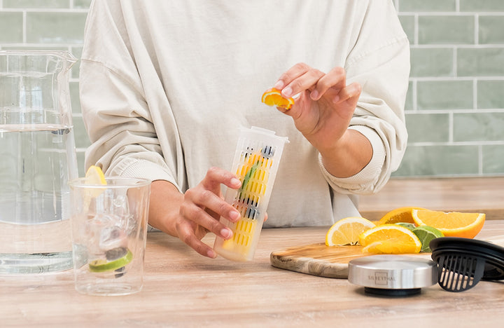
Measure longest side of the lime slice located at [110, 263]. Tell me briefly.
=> I'd say 0.05 meters.
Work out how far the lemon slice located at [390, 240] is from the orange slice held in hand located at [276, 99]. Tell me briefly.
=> I get 0.23 meters.
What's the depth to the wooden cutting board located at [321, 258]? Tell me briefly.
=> Around 1.27 meters.
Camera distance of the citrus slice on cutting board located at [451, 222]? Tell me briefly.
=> 1.41 meters, roughly.
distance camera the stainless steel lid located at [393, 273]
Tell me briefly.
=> Its depth is about 1.12 meters.
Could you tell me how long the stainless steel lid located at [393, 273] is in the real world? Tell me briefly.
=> 0.09 meters, roughly.
